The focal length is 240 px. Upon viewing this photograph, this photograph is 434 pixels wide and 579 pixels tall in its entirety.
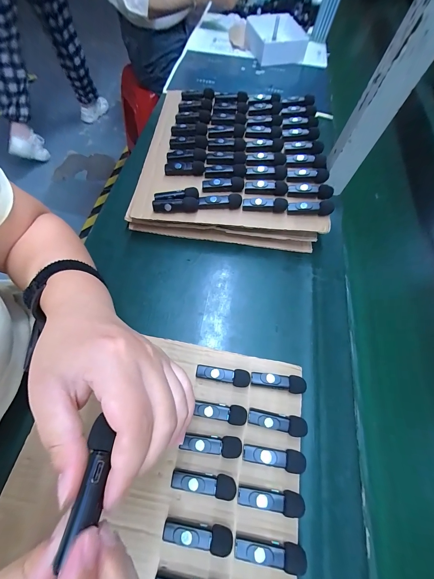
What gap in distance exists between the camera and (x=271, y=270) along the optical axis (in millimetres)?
364

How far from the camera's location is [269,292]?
0.349m

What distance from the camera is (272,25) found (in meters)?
0.646

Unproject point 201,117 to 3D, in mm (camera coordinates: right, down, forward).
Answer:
(-28, -321, 444)

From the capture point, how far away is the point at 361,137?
335 mm

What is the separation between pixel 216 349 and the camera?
1.022 feet

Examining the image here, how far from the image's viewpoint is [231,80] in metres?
0.586

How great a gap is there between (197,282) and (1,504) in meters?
0.310

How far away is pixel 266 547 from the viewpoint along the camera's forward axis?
0.216 m

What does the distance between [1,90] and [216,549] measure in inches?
69.11

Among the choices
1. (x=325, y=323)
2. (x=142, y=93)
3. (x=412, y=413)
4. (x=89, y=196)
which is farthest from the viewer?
(x=89, y=196)

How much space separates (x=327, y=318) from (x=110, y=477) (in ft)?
1.016

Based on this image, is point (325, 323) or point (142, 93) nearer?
point (325, 323)

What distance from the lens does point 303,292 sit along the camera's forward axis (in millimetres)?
348

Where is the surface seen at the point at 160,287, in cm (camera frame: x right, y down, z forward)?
(-8.4, -0.3, 35.3)

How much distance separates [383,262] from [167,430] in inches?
23.95

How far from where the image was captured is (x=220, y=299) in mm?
344

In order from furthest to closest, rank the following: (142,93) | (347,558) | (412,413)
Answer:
(142,93) → (412,413) → (347,558)

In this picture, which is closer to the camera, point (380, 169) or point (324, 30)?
point (380, 169)

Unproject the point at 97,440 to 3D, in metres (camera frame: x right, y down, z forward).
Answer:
(-0.067, 0.084, 0.132)

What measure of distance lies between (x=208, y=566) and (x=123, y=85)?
145.2 centimetres

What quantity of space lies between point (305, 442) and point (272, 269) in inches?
8.88
